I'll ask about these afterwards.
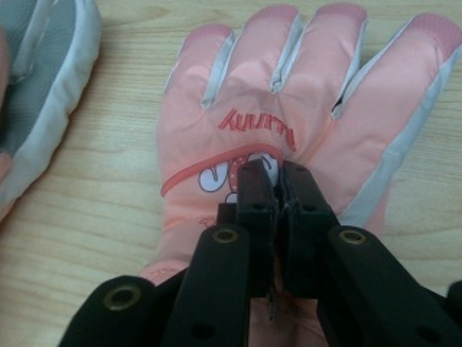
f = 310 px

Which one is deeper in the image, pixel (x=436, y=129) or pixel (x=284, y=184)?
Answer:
Pixel (x=436, y=129)
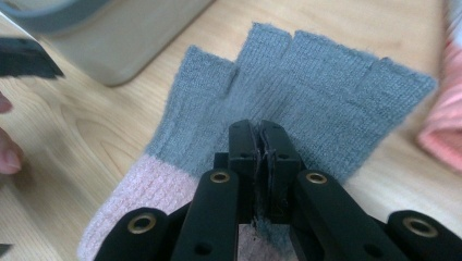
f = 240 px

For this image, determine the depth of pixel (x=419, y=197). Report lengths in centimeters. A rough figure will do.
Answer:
15 centimetres
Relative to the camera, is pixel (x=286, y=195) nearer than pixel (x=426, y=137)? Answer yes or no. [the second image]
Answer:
Yes
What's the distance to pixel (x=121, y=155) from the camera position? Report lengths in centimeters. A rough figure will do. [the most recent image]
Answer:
20 centimetres
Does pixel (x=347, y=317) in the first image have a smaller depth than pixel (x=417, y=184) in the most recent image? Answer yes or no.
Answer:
Yes
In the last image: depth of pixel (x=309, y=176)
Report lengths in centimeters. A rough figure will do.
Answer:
7 centimetres
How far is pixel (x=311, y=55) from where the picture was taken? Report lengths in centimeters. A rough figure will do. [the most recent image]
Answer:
11 centimetres
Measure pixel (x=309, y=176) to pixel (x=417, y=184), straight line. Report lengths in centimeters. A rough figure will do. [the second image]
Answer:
14 centimetres
